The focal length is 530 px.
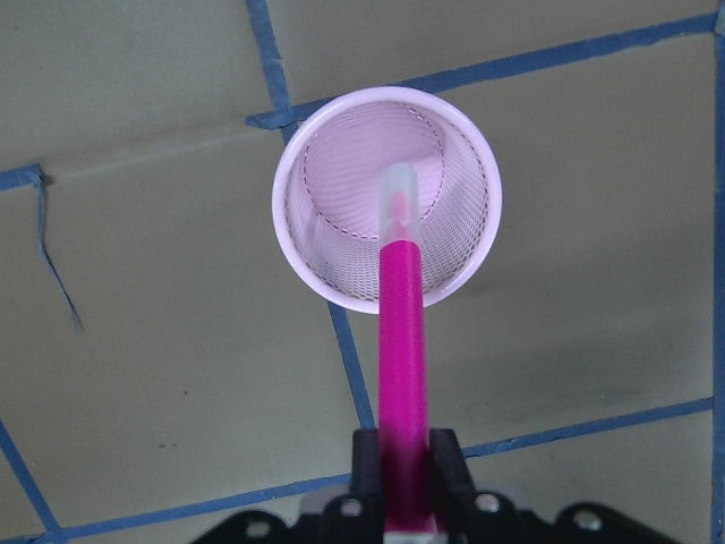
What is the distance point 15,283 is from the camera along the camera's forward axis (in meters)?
0.314

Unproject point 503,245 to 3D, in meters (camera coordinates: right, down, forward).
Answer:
(0.083, -0.016, 0.317)

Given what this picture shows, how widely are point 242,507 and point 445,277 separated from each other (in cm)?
25.4

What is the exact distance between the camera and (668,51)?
284 millimetres

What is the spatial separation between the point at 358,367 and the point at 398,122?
155 mm

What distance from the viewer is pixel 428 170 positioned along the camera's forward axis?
11.61 inches

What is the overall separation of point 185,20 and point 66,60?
0.067m

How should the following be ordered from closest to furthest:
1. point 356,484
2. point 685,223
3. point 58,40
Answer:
point 356,484, point 58,40, point 685,223

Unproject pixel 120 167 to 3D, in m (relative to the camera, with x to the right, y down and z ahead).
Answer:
(-0.136, -0.058, 0.293)

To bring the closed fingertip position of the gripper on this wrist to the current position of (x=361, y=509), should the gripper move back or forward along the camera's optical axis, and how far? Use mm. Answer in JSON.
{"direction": "back", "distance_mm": 46}

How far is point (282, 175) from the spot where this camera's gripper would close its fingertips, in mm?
113

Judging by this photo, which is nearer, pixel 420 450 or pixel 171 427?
pixel 420 450

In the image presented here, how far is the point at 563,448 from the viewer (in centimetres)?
36.9

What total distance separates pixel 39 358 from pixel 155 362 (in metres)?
0.073

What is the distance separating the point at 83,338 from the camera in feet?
1.074

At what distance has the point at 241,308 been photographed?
1.066 feet

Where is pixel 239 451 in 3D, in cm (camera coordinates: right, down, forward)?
(-8.6, 12.3, 36.0)

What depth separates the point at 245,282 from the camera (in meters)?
0.319

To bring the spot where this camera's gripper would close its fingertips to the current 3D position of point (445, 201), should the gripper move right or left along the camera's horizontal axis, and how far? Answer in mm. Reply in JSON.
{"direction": "right", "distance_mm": 32}

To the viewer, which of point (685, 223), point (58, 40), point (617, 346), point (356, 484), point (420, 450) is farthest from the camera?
point (617, 346)

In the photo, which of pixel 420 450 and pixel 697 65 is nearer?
pixel 420 450

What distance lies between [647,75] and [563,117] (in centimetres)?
4.9

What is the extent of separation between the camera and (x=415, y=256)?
0.189m

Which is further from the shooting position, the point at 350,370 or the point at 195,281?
the point at 350,370

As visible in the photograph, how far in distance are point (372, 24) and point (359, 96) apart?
0.340 ft

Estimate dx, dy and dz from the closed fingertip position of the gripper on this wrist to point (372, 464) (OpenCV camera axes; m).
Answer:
(-0.010, -0.008, -0.024)

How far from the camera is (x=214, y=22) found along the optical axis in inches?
10.65
